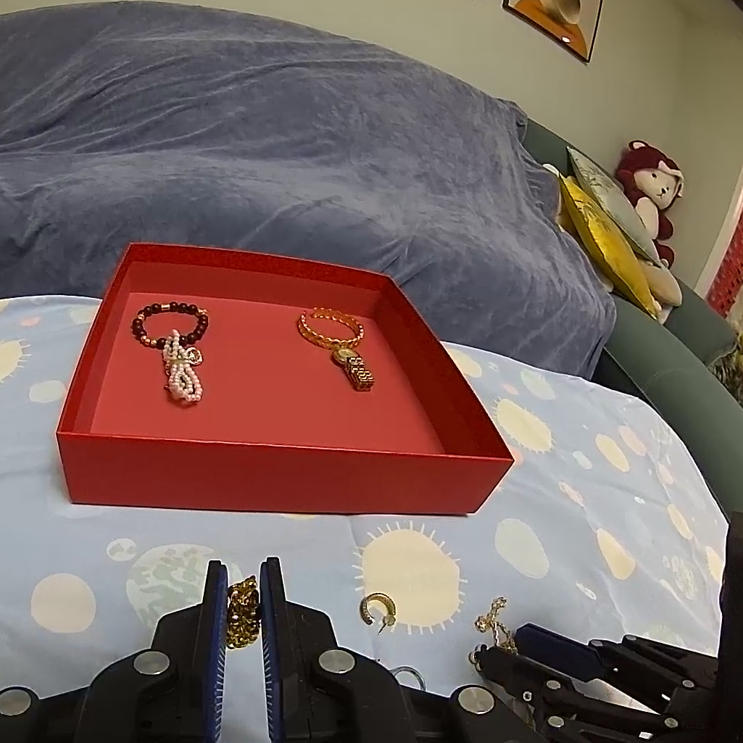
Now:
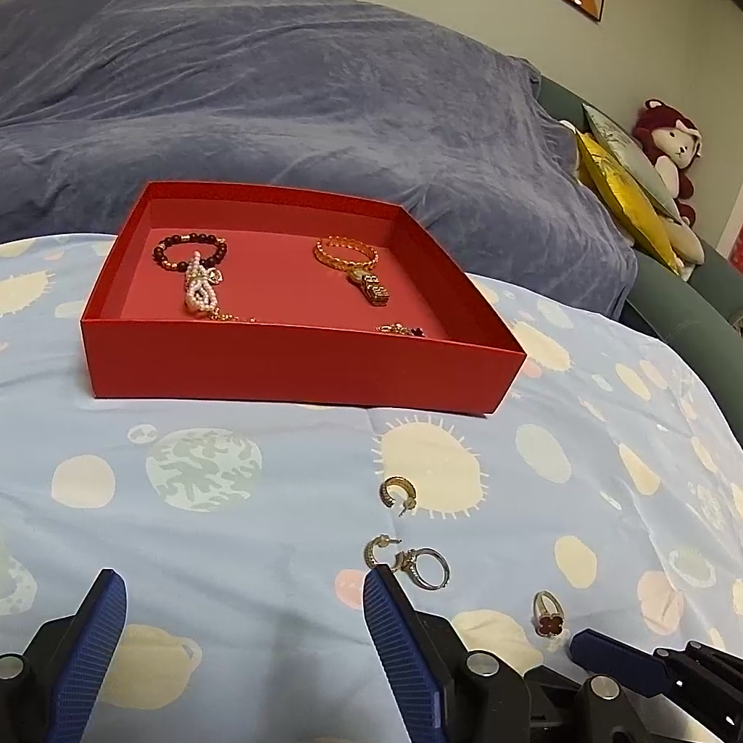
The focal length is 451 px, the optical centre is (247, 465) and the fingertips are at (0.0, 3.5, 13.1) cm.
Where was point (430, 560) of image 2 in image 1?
[407, 676]
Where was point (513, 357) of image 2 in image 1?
[501, 464]
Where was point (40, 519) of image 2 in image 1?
[25, 646]
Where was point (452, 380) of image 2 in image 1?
[437, 487]
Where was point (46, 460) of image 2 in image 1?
[24, 577]
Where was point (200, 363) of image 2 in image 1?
[179, 478]
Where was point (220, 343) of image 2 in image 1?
[200, 461]
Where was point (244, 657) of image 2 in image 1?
out of view
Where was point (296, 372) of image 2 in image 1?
[278, 487]
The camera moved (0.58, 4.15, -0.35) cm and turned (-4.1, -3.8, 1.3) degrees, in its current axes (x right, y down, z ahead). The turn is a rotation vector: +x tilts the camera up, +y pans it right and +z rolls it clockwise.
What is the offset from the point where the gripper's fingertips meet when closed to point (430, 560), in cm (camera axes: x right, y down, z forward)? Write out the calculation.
Same point in image 1: (407, 676)
Lens distortion: too large to triangulate
Depth ≈ 18.8 cm
Right of the camera ≈ 8.3 cm
Down from the camera ≈ 4.3 cm
Offset = (right, down, depth) - fingertips = (8.3, 4.3, 18.8) - (0.0, 3.5, 13.1) = (8.3, 0.8, 5.7) cm
Between the fingers? no
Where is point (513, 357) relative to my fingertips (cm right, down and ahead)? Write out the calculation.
Same point in image 1: (501, 464)
Lens distortion: too large to triangulate
Depth ≈ 21.5 cm
Right of the camera ≈ 14.9 cm
Down from the camera ≈ -6.0 cm
Offset = (right, down, depth) - fingertips = (14.9, -6.0, 21.5) - (0.0, 3.5, 13.1) = (14.9, -9.5, 8.4) cm
Between the fingers? no
